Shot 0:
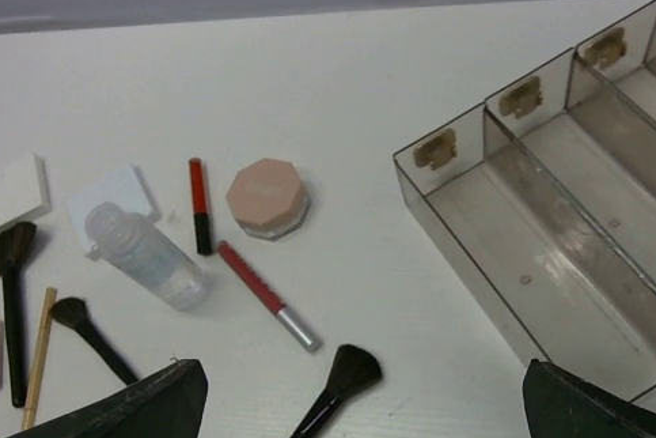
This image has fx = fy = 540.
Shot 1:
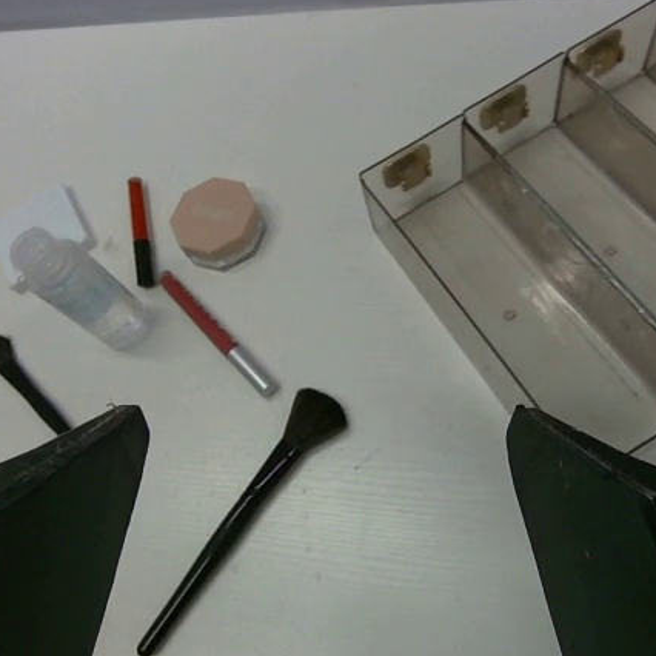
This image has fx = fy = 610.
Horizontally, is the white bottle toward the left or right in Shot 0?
left

